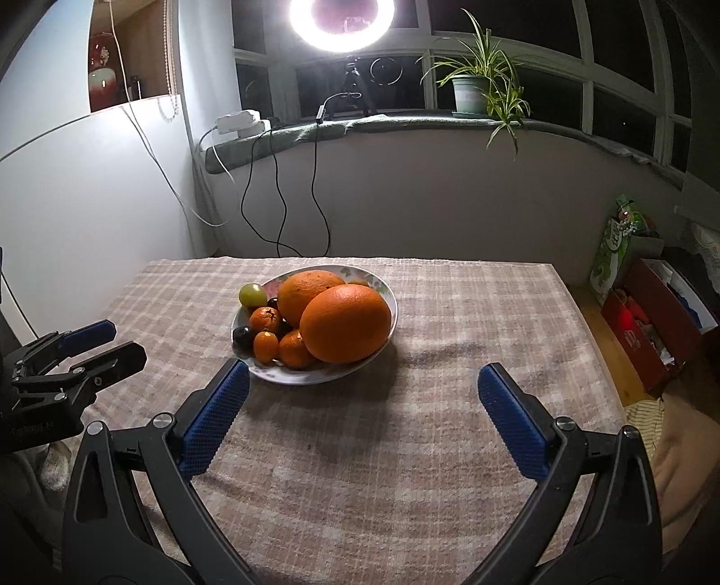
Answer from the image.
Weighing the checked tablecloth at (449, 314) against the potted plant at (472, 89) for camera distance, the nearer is the checked tablecloth.
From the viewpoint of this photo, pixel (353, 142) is 57.8 cm away.
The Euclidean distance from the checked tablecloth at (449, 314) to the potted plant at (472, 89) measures 54.9 cm.
